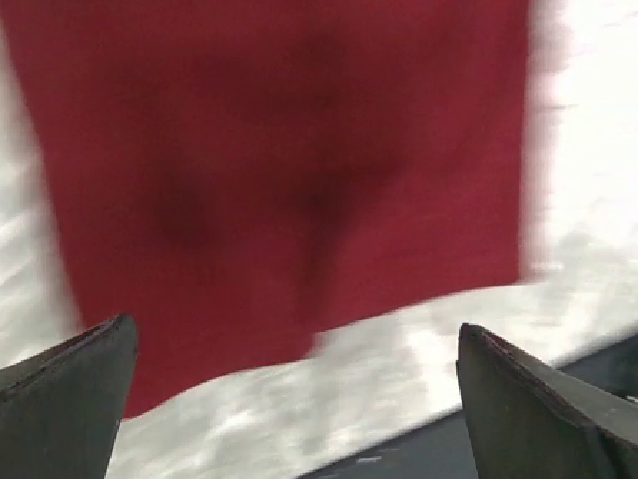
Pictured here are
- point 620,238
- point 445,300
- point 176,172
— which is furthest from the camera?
point 620,238

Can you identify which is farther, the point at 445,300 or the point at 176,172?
the point at 445,300

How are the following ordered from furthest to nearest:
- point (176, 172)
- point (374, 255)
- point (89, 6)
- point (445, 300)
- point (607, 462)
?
point (445, 300) → point (374, 255) → point (176, 172) → point (89, 6) → point (607, 462)

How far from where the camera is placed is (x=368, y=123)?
23.9cm

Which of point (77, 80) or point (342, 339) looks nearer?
point (77, 80)

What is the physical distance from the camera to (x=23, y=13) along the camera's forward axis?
17.9 centimetres

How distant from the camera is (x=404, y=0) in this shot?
0.753 feet

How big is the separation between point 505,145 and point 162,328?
0.183m

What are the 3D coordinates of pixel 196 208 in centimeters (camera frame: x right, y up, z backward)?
(-4.8, 1.2, -21.9)

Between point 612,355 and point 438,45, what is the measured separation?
0.249 meters

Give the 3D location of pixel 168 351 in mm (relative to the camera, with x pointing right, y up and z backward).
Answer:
(-63, -47, -231)

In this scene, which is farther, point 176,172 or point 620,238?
point 620,238

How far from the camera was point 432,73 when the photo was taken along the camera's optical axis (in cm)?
24.6

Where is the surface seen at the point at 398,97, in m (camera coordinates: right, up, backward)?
(0.034, 0.060, -0.243)

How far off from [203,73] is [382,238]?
0.108 m

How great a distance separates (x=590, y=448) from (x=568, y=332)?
0.972 feet

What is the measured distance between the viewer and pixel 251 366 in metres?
0.250

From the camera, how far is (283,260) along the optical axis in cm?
24.2

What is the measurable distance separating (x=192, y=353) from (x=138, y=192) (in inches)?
2.86

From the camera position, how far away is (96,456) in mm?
122

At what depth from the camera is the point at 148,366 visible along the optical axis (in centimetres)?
22.8

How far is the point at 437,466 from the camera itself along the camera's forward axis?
32.8 centimetres

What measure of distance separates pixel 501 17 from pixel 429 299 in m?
0.135
